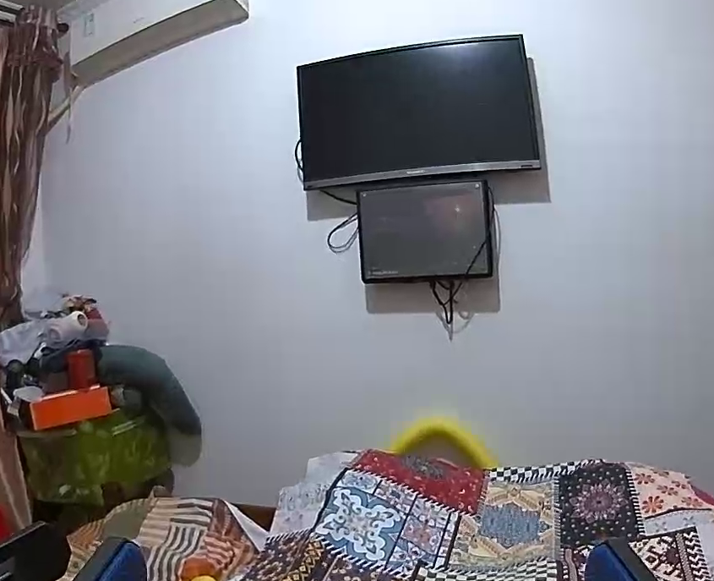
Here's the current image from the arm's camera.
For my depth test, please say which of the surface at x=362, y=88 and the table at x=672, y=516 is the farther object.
The surface at x=362, y=88 is the more distant one.

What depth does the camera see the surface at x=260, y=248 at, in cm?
It's roughly 179.2 cm from the lens.

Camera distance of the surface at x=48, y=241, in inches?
Close to 83.7 in.

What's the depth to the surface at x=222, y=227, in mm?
Its depth is about 1836 mm.

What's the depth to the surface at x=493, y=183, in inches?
Maybe 60.8 in.

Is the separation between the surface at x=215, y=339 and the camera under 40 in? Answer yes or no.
No

